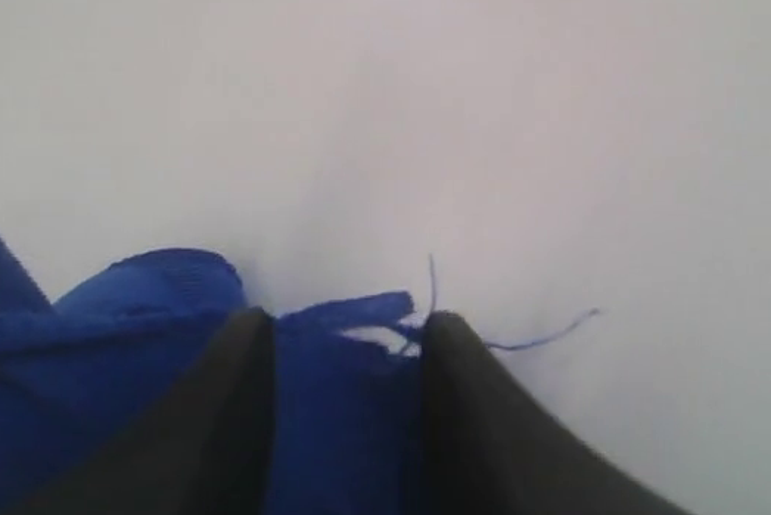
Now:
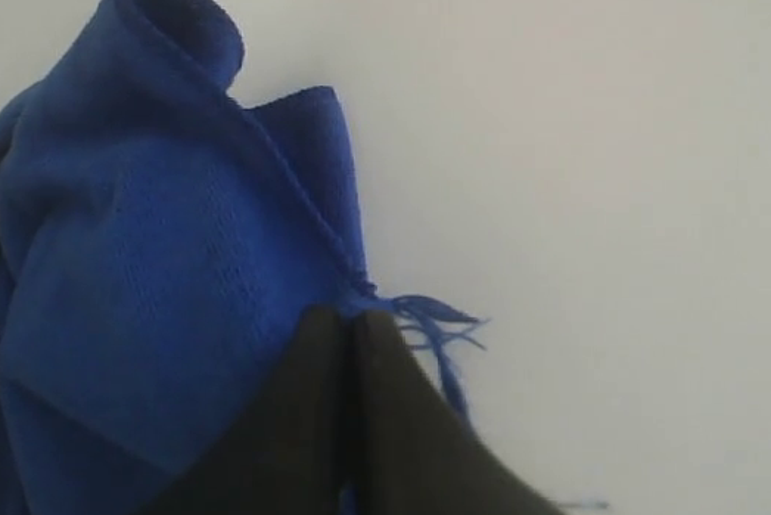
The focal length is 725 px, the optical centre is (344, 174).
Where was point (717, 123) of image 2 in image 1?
out of view
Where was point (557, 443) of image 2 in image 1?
out of view
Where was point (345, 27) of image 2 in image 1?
[461, 163]
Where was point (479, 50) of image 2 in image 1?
[693, 211]
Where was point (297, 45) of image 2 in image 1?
[390, 190]
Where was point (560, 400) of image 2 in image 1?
out of view
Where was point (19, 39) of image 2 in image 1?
[84, 175]
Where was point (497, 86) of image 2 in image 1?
[731, 283]
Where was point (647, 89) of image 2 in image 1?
out of view
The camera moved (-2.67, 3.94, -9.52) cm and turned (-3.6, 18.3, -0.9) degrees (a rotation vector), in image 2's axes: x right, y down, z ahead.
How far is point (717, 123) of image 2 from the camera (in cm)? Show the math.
Match in image 1: out of view, so can't triangulate
Depth ≈ 21.4 cm
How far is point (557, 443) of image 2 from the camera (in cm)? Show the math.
Match in image 1: out of view, so can't triangulate
Depth ≈ 20.3 cm
